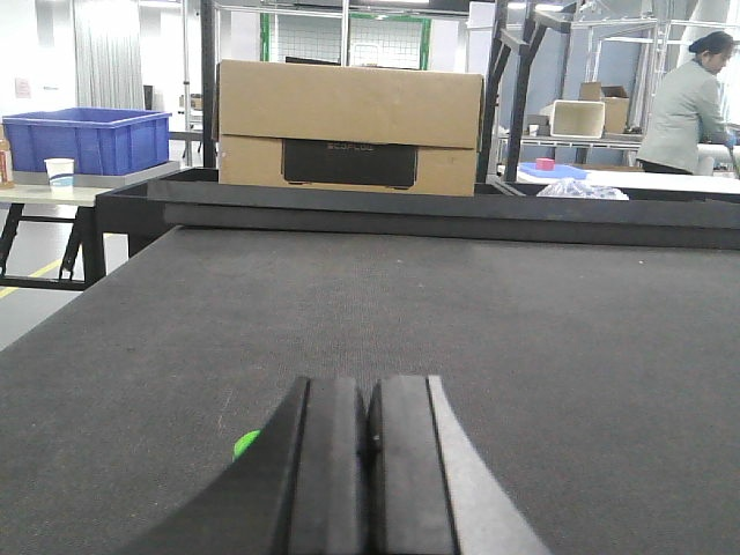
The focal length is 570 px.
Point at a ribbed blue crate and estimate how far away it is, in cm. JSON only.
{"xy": [109, 141], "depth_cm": 151.0}
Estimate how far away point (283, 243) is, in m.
0.92
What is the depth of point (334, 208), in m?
0.98
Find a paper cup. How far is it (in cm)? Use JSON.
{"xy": [60, 168], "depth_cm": 143.9}
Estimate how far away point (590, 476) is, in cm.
37.6
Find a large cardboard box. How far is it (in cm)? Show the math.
Pixel: (304, 126)
Endpoints: (219, 121), (478, 134)
Size in pixels = √((478 - 219)² + (134 - 121)²) = 259 px
Real size ≈ 44.6 cm
Depth = focal length × real size / size in pixels = 570 × 44.6 / 259 = 98.2 cm
